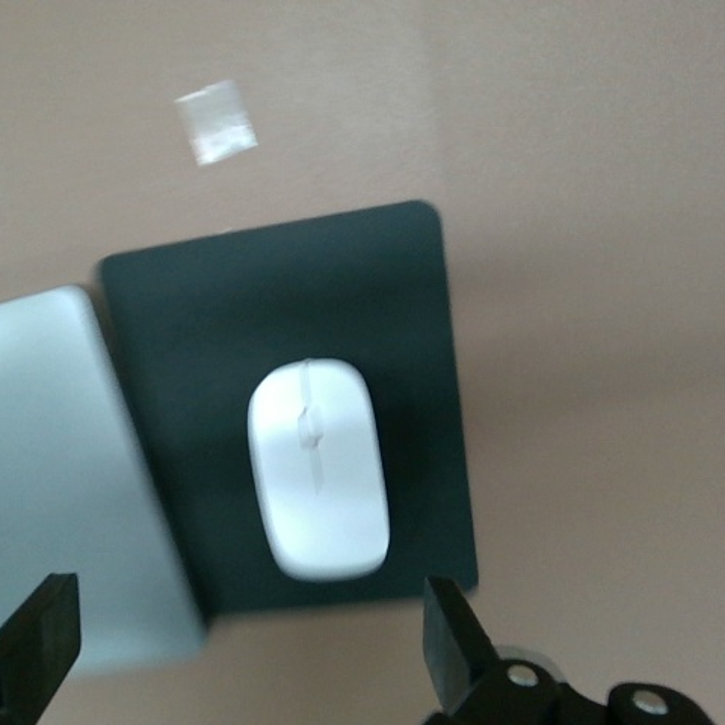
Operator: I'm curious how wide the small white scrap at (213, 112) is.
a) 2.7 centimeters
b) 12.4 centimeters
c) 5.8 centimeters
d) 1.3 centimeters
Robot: a)
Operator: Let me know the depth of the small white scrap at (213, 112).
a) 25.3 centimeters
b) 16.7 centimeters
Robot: a)
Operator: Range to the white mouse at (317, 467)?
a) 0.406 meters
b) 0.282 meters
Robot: b)
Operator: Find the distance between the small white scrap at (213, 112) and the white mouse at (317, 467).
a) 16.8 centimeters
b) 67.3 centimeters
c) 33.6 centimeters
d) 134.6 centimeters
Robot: a)
